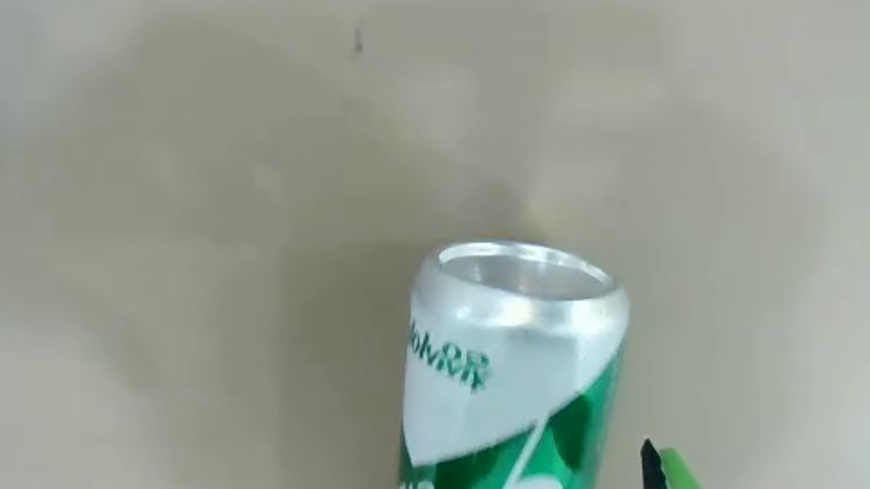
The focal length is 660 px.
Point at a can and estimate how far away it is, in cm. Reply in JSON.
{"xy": [520, 323], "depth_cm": 14.1}
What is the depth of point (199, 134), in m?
0.166
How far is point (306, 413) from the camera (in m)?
0.192
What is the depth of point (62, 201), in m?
0.168
